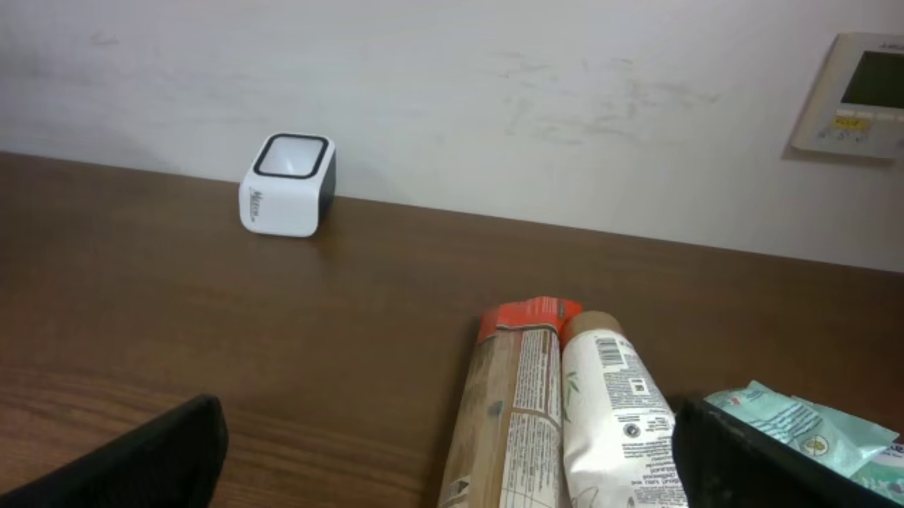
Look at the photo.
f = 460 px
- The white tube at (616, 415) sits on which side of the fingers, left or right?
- right
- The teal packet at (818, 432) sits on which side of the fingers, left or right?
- right
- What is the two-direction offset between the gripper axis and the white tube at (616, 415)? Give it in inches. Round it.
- right: 3 inches, down: 4 inches
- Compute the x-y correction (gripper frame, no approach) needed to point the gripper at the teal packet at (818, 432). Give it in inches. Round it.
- right: 8 inches, down: 5 inches
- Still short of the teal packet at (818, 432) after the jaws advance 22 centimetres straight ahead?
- no
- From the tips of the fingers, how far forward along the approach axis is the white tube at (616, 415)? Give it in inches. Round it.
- about 4 inches
